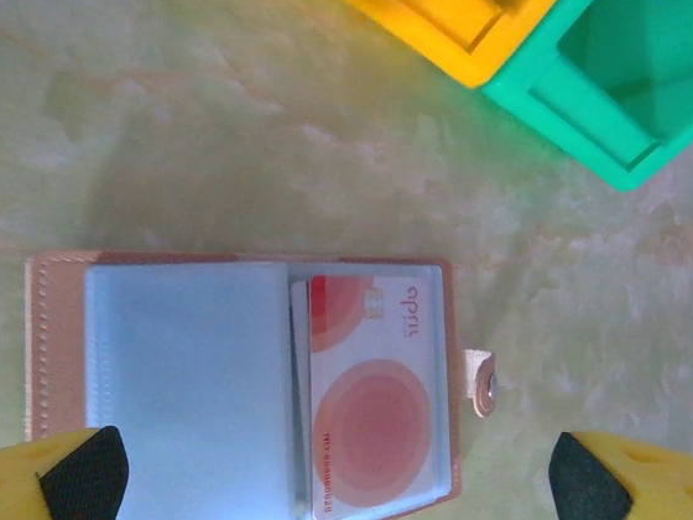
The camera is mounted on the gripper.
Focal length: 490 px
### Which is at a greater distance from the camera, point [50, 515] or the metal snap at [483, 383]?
The metal snap at [483, 383].

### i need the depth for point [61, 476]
0.075m.

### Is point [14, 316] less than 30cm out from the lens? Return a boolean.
True

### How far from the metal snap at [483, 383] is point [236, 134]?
0.125m.

